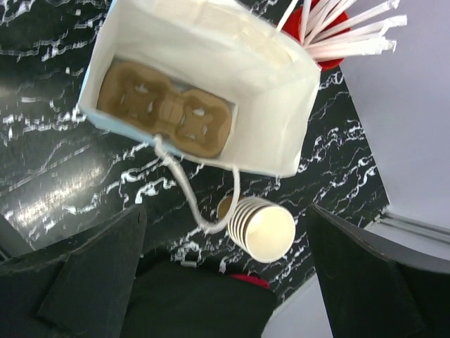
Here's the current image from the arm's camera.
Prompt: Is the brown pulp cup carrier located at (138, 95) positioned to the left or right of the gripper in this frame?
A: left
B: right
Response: A: left

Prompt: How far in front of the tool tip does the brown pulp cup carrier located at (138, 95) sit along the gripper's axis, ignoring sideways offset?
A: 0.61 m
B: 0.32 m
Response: B: 0.32 m

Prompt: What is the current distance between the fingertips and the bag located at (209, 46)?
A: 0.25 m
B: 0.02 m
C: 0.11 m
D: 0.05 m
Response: A: 0.25 m

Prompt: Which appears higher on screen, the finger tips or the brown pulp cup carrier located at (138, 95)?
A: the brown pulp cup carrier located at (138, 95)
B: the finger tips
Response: A: the brown pulp cup carrier located at (138, 95)

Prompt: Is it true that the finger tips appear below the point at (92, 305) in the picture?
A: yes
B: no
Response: B: no

